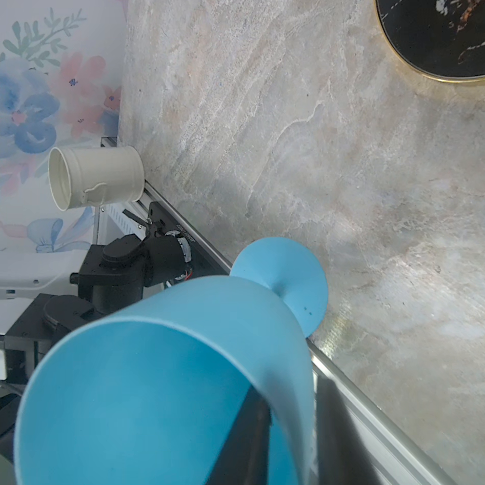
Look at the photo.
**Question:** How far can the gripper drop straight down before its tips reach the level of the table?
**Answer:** 223 millimeters.

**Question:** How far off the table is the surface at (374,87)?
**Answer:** 0 millimeters.

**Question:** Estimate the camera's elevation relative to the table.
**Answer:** 287 millimeters.

